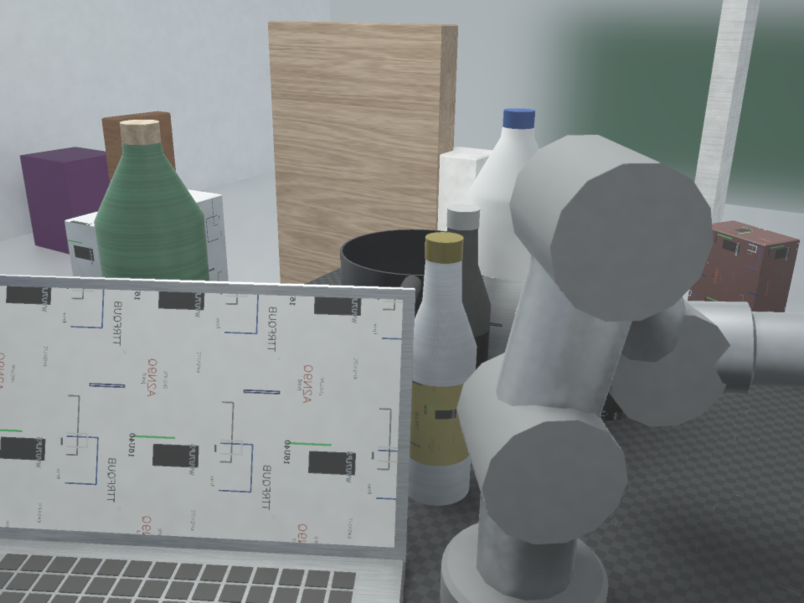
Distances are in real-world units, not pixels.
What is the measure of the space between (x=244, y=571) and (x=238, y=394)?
0.13 metres

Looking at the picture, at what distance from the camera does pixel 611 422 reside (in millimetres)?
773

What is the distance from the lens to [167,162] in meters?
0.60

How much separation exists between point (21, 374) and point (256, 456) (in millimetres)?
194

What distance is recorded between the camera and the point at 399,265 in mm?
1049

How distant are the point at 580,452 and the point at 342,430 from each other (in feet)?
0.64

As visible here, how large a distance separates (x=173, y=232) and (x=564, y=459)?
1.154ft

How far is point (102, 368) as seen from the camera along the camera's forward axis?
568 mm

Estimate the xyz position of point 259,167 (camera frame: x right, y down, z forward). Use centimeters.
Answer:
(-105.5, -98.7, 546.7)

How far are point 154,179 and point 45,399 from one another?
7.47 inches

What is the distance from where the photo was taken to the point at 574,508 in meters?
0.45

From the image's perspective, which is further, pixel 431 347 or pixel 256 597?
pixel 431 347

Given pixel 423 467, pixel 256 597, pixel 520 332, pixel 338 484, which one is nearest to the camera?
pixel 520 332

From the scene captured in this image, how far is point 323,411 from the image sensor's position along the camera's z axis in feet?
1.83

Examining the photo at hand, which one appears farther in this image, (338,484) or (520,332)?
(338,484)

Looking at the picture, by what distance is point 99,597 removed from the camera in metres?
0.51

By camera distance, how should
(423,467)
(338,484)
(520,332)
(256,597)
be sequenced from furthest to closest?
(423,467) > (338,484) > (256,597) > (520,332)

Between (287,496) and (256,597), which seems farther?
(287,496)

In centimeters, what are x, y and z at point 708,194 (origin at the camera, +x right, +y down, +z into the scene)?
(98.7, -34.4, 238.7)

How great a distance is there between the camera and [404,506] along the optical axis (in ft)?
1.82

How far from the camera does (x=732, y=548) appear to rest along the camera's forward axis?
59.1 cm

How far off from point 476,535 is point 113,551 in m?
0.28

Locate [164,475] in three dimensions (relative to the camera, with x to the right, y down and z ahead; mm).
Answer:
(-181, 133, 565)
